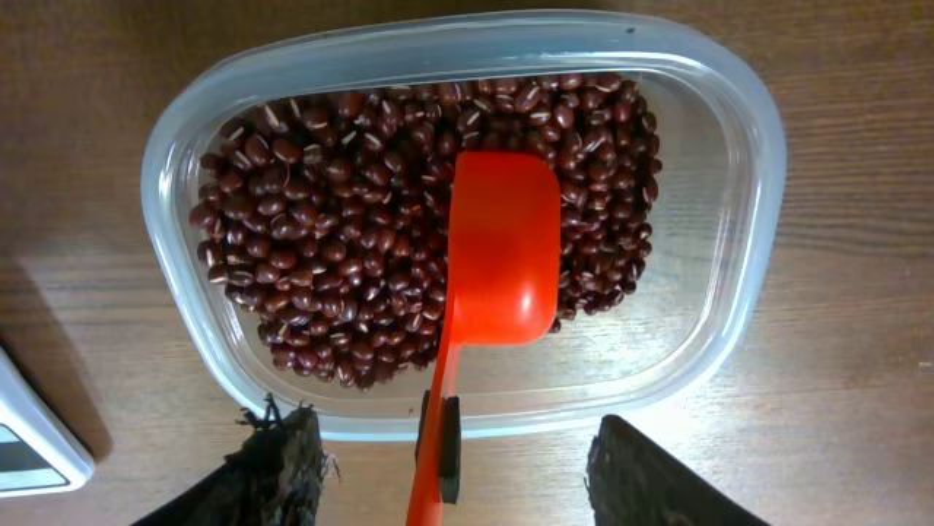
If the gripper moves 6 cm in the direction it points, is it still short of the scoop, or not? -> No.
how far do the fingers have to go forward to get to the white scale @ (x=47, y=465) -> ~10.2 cm.
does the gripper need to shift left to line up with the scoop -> No.
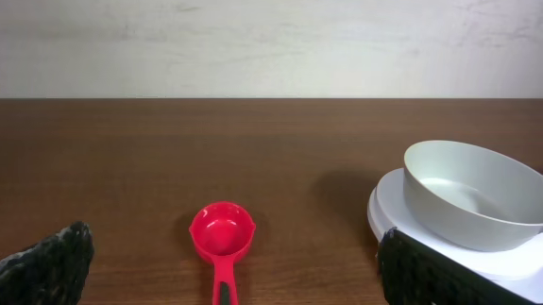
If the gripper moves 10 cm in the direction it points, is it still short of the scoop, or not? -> Yes.
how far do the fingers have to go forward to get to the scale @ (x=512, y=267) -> ~10.6 cm.
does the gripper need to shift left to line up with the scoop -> Yes.
